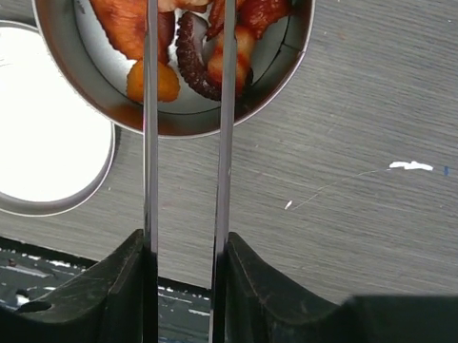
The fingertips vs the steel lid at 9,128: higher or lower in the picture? lower
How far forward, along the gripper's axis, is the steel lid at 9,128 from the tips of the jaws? ~12.8 centimetres
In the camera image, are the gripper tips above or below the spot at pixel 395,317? above
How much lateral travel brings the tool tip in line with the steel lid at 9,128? left 13.0 centimetres
